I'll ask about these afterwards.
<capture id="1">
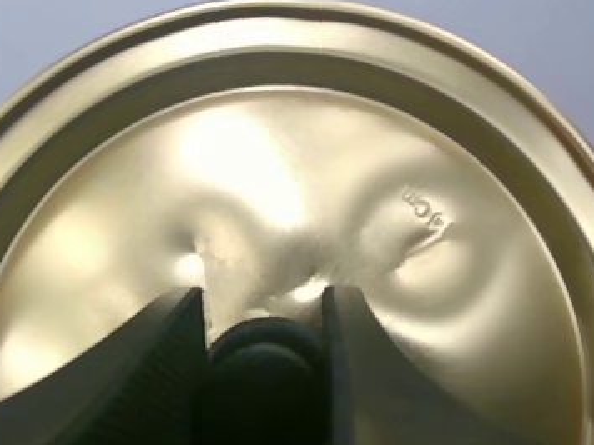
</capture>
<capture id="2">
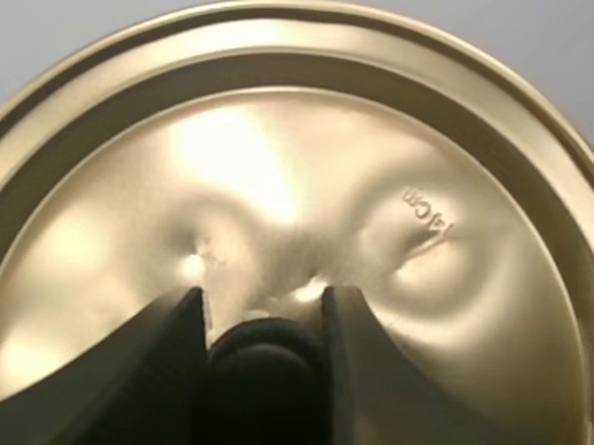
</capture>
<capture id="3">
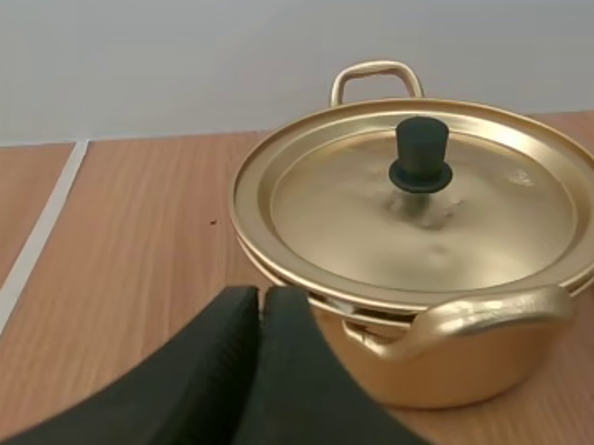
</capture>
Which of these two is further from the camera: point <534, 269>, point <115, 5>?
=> Point <115, 5>.
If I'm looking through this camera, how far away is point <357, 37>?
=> Around 45.2 centimeters.
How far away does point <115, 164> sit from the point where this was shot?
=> Around 46.5 centimeters.
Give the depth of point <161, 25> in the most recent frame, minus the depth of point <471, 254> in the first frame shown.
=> 29.9 centimeters.
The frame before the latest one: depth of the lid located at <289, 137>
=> Around 14.9 centimeters.
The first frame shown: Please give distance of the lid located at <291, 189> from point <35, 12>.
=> Around 32.6 centimeters.
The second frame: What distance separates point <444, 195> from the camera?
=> Around 14.6 centimeters.
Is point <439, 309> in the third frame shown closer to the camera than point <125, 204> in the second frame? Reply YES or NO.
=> NO.
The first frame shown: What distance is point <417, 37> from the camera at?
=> Around 13.9 centimeters.
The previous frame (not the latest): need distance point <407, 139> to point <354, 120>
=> Around 1.3 centimeters.
